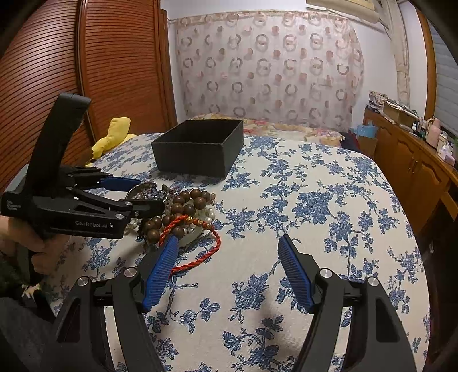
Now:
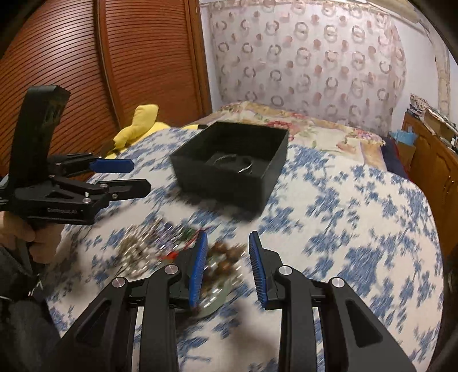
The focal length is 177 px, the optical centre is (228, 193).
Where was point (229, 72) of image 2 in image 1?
[193, 87]
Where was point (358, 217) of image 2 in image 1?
[305, 175]
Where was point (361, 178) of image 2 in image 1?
[308, 152]
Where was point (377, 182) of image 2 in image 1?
[323, 153]
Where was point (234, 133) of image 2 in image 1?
[200, 128]
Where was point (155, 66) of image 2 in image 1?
[126, 82]
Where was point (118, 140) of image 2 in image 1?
[96, 150]
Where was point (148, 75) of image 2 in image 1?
[119, 91]
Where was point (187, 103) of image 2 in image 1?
[155, 117]
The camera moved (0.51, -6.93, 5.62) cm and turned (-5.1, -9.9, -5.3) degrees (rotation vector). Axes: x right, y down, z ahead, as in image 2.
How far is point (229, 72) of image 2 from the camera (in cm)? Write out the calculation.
Match in image 1: (193, 87)
Lens distortion: too large to triangulate
Depth by eye ≈ 184.1 cm
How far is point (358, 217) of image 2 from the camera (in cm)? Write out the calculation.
Match in image 1: (305, 175)
Lens distortion: too large to triangulate
Depth by eye ≈ 18.0 cm
